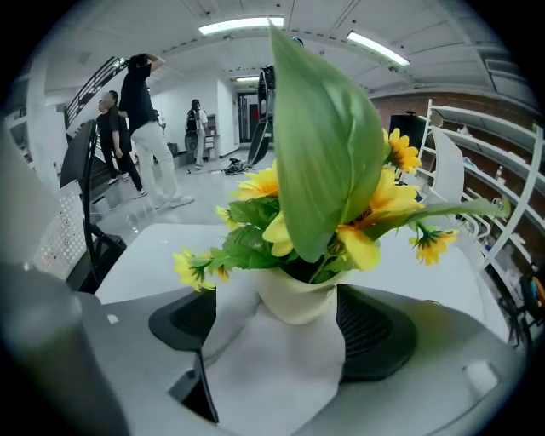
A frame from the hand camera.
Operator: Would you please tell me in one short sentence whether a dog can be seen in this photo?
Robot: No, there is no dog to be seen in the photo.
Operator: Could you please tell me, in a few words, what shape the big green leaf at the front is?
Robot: Broad oval with a pointed tip
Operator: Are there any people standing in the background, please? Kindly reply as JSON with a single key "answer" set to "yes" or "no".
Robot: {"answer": "yes"}
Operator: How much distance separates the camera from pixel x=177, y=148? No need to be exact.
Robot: 3221 millimeters.
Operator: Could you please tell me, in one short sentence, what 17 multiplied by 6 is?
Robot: 17 multiplied by 6 is 102.
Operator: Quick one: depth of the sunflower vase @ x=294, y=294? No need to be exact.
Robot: 107 millimeters.
